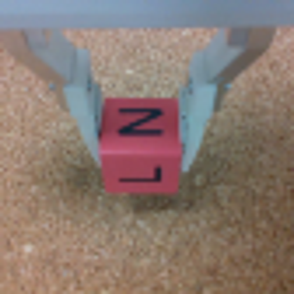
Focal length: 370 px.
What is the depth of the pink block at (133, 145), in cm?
15.9
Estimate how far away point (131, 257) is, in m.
0.194
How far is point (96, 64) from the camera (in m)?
0.271
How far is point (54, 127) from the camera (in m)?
0.244
